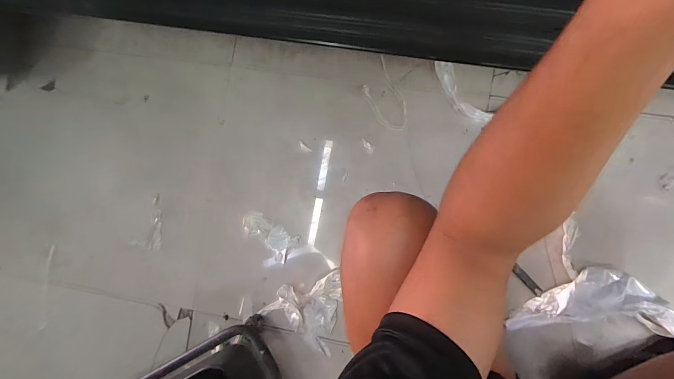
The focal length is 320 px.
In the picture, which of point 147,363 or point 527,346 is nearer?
point 527,346

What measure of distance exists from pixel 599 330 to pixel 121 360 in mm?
1076

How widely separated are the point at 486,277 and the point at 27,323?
1.219m

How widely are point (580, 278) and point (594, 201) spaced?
0.187m

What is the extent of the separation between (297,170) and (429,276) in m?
0.530

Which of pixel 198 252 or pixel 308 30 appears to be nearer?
pixel 308 30

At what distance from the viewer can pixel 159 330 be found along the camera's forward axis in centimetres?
78.0

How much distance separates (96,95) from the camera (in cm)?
87.4

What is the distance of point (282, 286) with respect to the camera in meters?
0.745

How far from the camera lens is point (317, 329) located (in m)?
0.730

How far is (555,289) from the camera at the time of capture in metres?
0.667

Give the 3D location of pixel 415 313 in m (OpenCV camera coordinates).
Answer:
(0.061, 0.097, 0.249)

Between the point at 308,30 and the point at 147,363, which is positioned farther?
the point at 147,363

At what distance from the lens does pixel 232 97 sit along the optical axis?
76.1 cm

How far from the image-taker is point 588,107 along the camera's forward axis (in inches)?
5.43

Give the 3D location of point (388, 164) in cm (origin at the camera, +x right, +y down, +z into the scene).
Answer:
(11.7, -5.8, 72.9)

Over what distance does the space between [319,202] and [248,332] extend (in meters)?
0.313

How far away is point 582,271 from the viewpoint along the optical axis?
0.651m

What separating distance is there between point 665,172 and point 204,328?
1.091m

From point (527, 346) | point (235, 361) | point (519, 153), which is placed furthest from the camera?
point (527, 346)

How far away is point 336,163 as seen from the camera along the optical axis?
737 millimetres

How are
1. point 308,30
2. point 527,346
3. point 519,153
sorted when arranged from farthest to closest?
point 527,346 > point 308,30 > point 519,153

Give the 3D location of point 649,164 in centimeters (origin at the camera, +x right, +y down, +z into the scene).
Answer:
(65.2, -5.3, 66.6)
